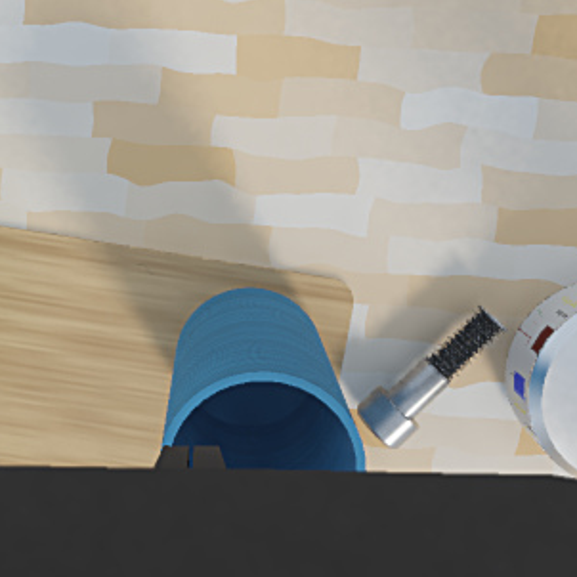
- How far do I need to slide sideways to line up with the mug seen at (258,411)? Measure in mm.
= right: 25
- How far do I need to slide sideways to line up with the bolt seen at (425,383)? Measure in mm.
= right: 95
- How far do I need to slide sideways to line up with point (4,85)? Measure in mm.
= left: 86
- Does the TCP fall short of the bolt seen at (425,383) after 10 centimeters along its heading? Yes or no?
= Yes.
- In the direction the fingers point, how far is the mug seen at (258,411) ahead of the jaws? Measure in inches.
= 8.7
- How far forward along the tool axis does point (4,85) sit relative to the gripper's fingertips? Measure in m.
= 0.227
